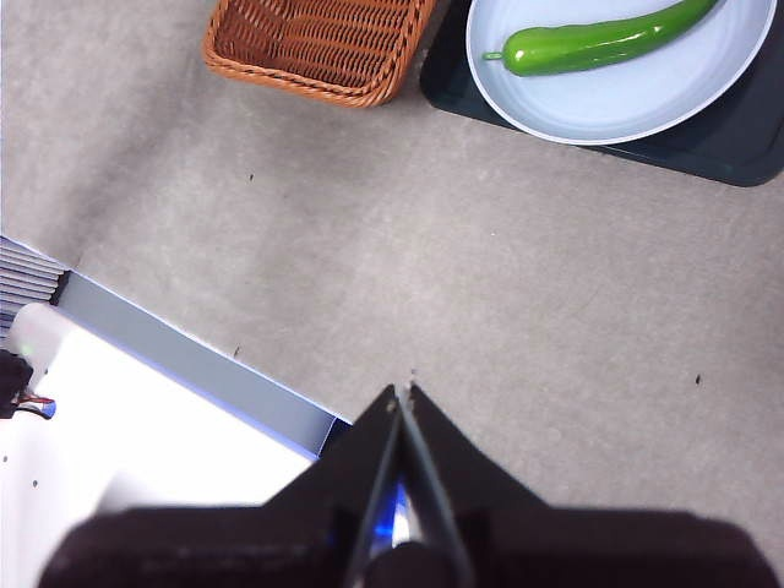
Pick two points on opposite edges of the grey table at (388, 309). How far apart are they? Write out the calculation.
Actual size ≈ 24.8 cm
Opposite edges: (349, 418), (457, 117)
Size in pixels = √((457 - 349)² + (418 - 117)²) = 320 px
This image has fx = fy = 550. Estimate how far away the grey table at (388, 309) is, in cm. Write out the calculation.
Depth = focal length × actual size / size in pixels = 550 × 24.8 / 320 = 42.6 cm
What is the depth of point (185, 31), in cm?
56.1
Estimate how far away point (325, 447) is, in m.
0.468
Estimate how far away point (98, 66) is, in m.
0.599
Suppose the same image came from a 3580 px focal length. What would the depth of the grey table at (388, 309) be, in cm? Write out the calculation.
Depth = focal length × actual size / size in pixels = 3580 × 24.8 / 320 = 277.4 cm
